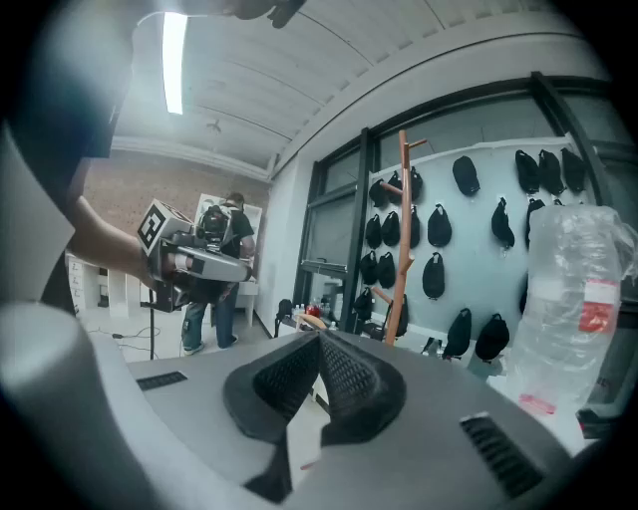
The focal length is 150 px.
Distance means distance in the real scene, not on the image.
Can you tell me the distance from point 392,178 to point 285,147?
6.444 ft

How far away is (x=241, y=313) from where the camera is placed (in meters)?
2.335

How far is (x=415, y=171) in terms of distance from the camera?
92.9 centimetres

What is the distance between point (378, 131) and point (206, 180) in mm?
2639

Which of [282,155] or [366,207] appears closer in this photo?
[366,207]

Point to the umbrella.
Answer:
(403, 313)

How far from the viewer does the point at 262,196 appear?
260.9 cm

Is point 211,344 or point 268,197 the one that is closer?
point 211,344

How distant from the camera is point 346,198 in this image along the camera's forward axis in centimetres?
146.1

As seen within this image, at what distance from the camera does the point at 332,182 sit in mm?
1898

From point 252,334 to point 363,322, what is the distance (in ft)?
4.878

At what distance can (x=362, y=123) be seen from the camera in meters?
1.238

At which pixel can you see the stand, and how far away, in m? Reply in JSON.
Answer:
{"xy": [405, 230], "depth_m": 0.466}

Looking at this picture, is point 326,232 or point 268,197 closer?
point 326,232

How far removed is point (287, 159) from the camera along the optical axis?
2.147 m

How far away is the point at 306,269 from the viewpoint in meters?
1.849

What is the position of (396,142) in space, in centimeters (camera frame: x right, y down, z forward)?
(74.8, -111.3, 117.7)

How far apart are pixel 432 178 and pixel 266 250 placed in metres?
2.240

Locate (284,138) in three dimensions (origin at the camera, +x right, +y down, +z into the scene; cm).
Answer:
(-53.8, -181.1, 194.7)
